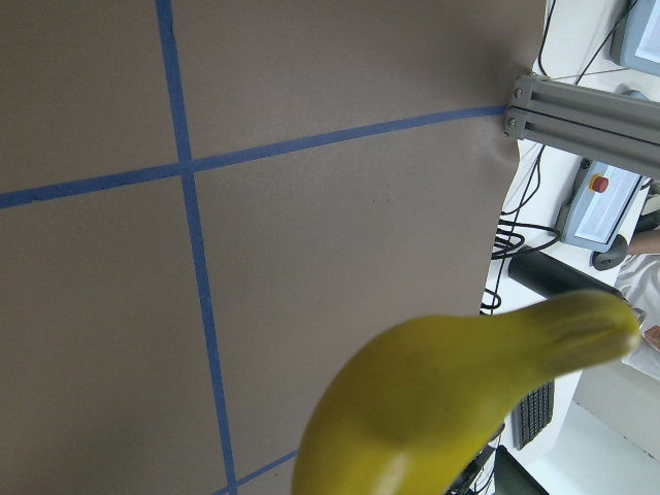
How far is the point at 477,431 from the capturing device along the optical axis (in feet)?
0.42

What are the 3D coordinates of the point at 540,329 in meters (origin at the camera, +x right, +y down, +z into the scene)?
(0.054, 0.021, 0.123)

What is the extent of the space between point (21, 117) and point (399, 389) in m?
0.29

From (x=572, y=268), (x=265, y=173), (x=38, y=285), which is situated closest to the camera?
(x=38, y=285)

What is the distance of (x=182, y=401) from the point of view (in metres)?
0.46

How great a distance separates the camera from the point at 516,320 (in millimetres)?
129

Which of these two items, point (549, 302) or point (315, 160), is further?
point (315, 160)

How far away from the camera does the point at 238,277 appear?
1.434 feet

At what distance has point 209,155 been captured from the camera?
37.1cm

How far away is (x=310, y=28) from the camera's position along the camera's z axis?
0.37 meters

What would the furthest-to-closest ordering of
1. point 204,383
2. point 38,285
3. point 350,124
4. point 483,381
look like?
1. point 204,383
2. point 350,124
3. point 38,285
4. point 483,381

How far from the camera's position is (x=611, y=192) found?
2.992 feet

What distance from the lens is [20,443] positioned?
0.39 m

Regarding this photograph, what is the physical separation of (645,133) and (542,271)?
0.45m

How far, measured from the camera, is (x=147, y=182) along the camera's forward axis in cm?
35.3

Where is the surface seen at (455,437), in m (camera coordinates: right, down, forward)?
(0.033, 0.050, 0.127)

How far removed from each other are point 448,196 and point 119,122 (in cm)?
36.1

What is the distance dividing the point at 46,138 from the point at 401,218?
1.120 ft

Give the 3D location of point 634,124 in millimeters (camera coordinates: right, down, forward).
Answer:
(279, -115, 436)

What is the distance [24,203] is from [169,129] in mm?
107

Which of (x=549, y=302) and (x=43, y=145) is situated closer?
(x=549, y=302)

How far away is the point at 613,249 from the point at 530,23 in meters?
0.73

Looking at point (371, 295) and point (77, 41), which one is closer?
point (77, 41)
